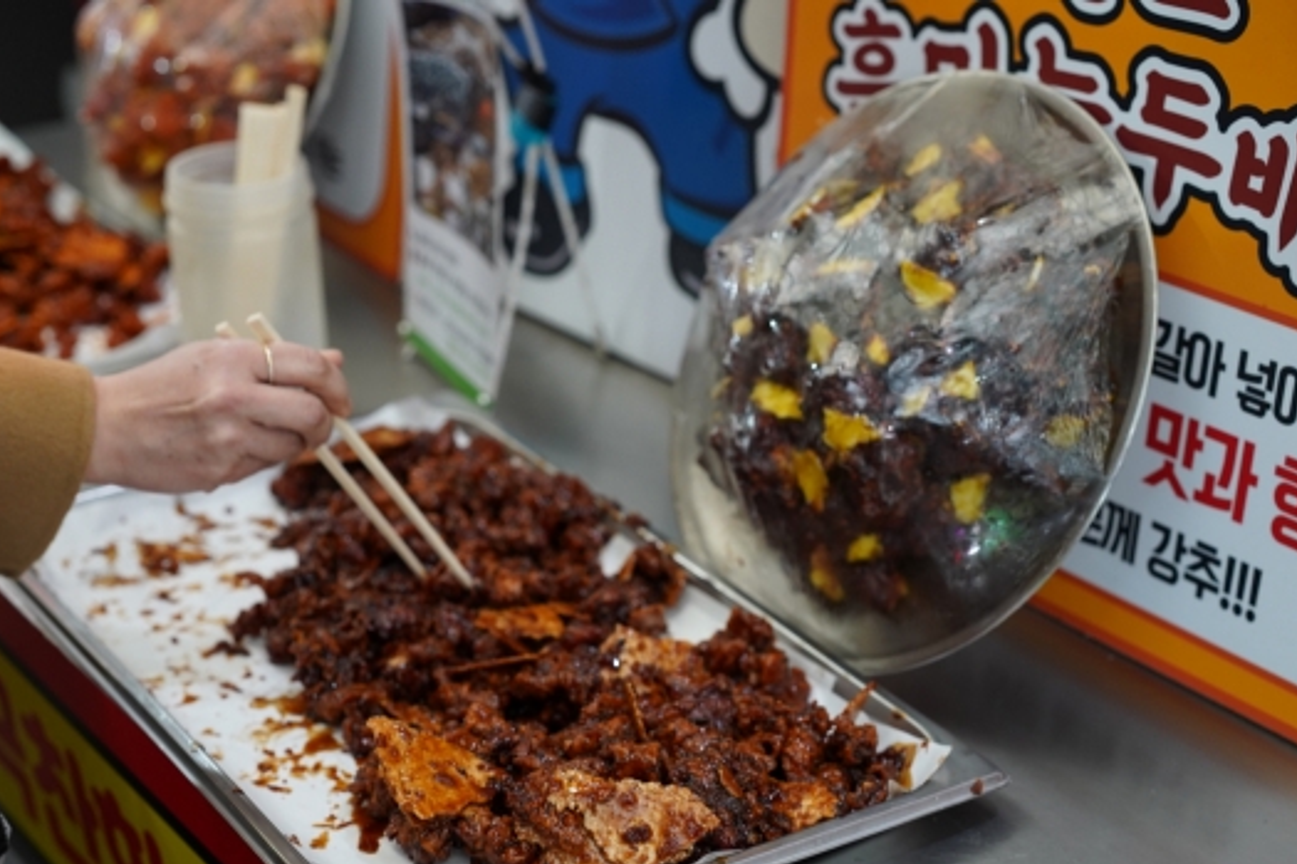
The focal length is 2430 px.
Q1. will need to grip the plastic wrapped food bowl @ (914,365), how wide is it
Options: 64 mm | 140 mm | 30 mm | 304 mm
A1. 304 mm

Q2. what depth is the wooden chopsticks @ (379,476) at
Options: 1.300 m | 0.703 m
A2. 1.300 m

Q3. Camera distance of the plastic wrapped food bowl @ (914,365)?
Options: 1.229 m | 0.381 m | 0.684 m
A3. 1.229 m

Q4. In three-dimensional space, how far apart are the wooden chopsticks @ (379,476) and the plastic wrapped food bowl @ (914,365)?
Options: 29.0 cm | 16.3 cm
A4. 29.0 cm

